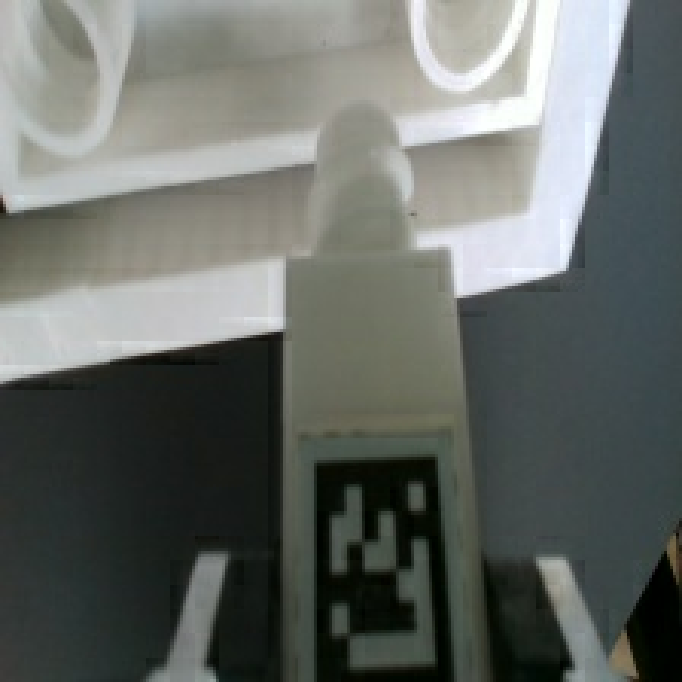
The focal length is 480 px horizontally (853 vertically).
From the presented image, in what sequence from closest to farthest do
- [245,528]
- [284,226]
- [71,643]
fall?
1. [284,226]
2. [245,528]
3. [71,643]

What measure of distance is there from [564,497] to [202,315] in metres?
0.24

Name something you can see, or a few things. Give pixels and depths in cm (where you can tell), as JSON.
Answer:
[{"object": "leg", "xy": [372, 427], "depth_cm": 7.8}, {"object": "slab", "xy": [184, 184]}]

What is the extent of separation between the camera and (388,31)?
16.4 cm

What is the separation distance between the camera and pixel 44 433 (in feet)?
0.78

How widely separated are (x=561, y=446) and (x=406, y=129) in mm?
183

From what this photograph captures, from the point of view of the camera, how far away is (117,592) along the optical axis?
30.6 centimetres

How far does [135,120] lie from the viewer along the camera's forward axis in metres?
0.15

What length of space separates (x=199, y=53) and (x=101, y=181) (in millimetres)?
39

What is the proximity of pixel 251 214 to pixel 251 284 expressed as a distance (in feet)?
0.05

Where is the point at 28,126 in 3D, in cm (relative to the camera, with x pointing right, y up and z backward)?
(-9.1, 3.4, -13.8)

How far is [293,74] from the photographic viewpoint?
16.1 cm

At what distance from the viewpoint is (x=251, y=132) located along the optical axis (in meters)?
0.15

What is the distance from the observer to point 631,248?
22.0 cm

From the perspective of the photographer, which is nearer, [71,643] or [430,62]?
[430,62]

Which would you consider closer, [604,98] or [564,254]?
[604,98]

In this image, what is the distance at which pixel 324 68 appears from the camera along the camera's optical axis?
0.16 m

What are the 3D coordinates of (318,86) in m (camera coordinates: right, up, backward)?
(-0.009, 0.046, -0.156)
